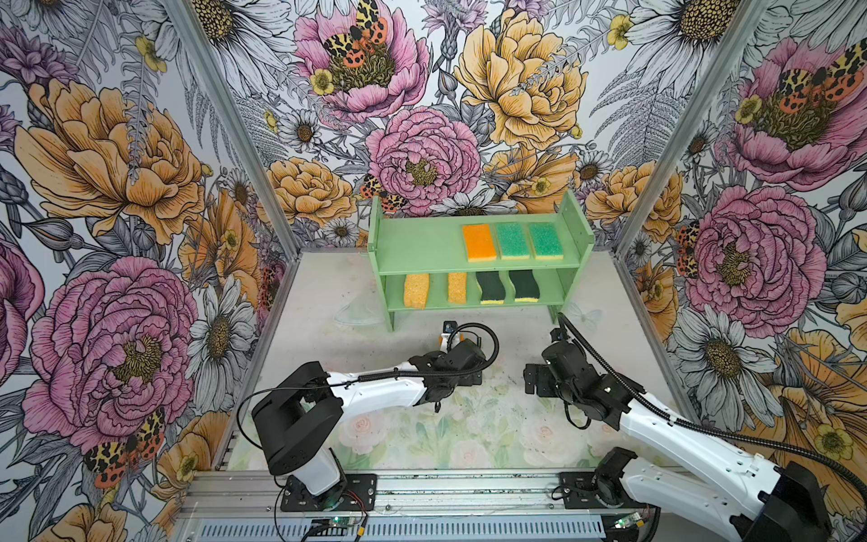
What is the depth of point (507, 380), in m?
0.925
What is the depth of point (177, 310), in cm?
73.2
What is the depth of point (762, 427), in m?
0.729
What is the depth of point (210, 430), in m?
0.831
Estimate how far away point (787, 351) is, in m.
0.676
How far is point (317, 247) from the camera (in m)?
1.292
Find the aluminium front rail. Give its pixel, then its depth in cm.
(422, 492), 76.5 cm
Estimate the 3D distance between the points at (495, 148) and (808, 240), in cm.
71.1
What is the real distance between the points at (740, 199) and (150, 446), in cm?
134.6
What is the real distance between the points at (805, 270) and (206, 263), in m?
1.264
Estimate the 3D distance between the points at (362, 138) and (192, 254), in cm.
52.3
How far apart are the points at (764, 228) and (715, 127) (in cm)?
30.2
